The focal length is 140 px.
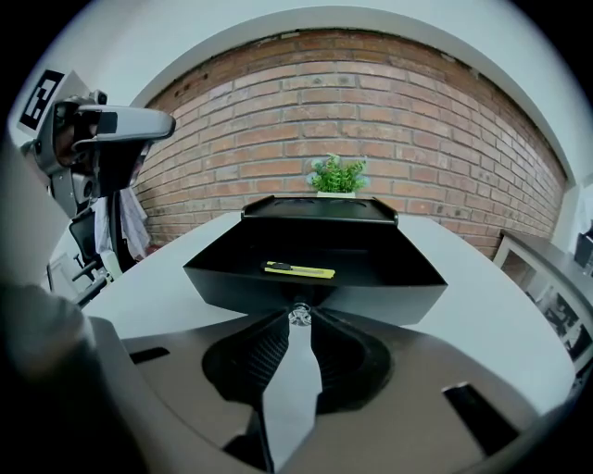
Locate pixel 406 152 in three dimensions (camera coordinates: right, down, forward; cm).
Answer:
(35.9, -28.8, 35.4)

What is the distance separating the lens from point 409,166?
37.1 centimetres

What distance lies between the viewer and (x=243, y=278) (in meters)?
0.125

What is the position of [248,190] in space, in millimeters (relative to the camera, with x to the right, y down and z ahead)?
(-196, -188, 513)

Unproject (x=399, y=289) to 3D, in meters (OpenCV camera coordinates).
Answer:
(0.080, 0.041, 0.093)

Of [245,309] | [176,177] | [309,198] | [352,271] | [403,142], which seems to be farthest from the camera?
[176,177]

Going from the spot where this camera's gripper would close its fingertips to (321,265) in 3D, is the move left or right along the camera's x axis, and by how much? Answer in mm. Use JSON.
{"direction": "right", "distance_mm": 40}

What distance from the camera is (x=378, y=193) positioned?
0.434 meters

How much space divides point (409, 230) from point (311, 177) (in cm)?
32.2

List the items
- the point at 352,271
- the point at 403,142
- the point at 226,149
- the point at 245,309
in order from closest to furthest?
the point at 245,309 < the point at 352,271 < the point at 403,142 < the point at 226,149

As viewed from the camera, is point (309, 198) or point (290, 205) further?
point (309, 198)

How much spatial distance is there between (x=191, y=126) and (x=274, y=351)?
0.811m

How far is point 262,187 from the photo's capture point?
0.499 metres

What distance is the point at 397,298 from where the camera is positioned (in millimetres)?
98

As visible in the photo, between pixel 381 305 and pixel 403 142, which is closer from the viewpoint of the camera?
pixel 381 305

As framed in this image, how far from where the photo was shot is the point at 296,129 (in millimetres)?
392

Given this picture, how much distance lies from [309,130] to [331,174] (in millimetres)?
185

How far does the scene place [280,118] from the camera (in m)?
0.384

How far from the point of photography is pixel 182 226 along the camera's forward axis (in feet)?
2.170

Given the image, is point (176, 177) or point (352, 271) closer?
point (352, 271)

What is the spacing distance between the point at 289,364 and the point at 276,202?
0.283 meters

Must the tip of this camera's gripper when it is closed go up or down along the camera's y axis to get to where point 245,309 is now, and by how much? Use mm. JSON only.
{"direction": "down", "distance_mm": 29}

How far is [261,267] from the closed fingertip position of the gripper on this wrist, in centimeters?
10.2

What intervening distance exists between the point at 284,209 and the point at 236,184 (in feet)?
1.268

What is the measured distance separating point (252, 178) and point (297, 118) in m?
0.267

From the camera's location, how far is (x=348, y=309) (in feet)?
0.397

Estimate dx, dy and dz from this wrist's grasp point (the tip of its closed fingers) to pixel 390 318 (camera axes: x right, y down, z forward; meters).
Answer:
(0.106, 0.034, 0.016)
